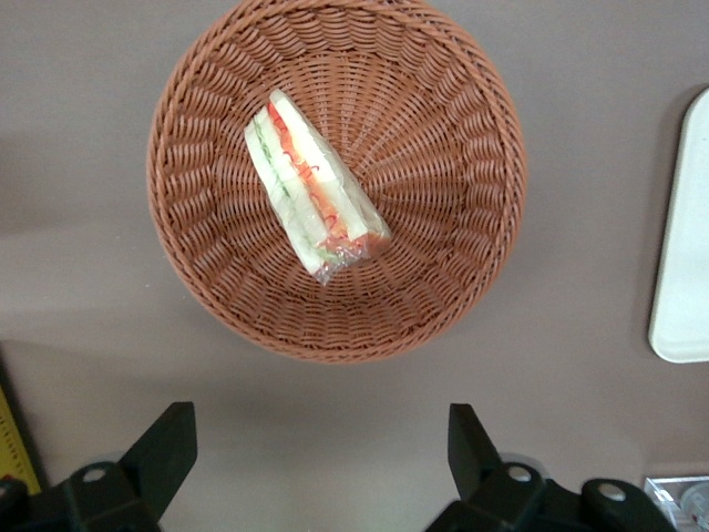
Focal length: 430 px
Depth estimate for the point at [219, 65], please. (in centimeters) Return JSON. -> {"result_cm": 31.4}
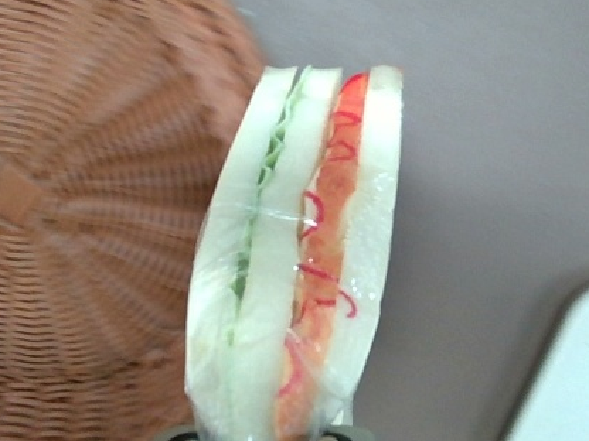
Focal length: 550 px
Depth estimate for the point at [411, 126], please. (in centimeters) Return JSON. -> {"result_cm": 28.2}
